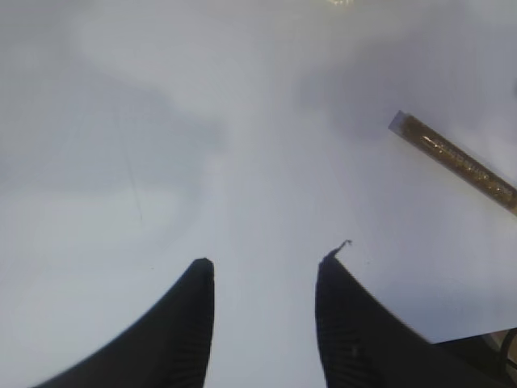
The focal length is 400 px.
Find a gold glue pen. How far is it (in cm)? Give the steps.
Position in the image: (405, 124)
Edge pixels: (452, 170), (464, 152)
Size in pixels = √((464 - 452)² + (170 - 152)²) = 22 px
True size ≈ 1.4 cm
Depth = focal length × true size / size in pixels = 400 × 1.4 / 22 = 25.5 cm
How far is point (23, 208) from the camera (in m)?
0.25
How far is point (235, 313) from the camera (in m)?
0.27
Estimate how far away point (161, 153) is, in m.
0.26
